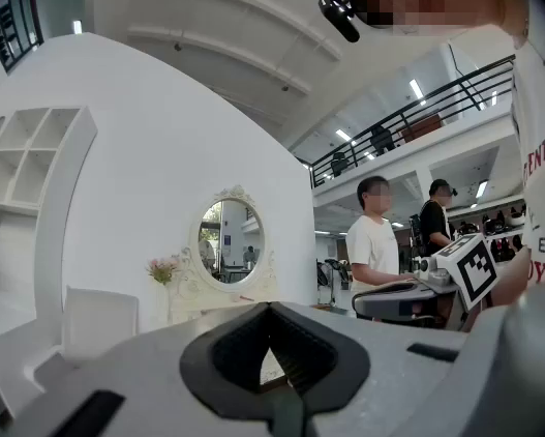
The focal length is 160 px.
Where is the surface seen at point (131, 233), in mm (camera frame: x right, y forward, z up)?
(-798, 699, -76)

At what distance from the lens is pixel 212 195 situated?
3.308 feet

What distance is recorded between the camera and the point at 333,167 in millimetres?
4161

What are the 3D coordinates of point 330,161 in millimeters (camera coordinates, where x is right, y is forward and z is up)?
(1671, 4274, 1664)

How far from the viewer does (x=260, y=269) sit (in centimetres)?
106.3

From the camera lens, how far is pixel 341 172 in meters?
4.025

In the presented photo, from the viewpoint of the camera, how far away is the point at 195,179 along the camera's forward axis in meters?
0.974

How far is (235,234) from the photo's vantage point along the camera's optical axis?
1.079 m

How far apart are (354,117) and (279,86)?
2.550 metres

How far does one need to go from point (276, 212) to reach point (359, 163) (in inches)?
126.05

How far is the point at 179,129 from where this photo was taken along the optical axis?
99.0cm

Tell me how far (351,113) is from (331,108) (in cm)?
89.0

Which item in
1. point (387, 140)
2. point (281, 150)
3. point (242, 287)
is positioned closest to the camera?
point (242, 287)

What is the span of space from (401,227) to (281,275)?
6988mm

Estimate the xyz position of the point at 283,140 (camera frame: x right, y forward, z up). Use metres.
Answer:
(0.432, 5.452, 2.878)

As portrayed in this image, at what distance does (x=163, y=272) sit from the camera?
66.9cm

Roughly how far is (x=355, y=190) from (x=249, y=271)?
9.975 feet

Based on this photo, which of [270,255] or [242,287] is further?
[270,255]

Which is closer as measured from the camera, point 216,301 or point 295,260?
point 216,301

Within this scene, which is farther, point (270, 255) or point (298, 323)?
point (270, 255)

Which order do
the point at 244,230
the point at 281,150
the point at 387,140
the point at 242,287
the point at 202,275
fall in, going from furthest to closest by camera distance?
the point at 387,140
the point at 281,150
the point at 244,230
the point at 242,287
the point at 202,275

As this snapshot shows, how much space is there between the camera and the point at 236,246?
1059 millimetres

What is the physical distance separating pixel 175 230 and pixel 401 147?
135.59 inches
